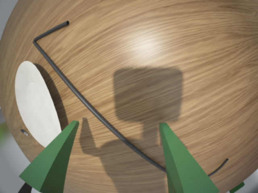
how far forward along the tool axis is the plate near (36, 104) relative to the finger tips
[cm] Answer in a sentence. That'd be 3.1 cm.
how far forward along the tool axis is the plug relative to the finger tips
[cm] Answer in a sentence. That'd be 2.2 cm.
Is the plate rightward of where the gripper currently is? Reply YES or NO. NO
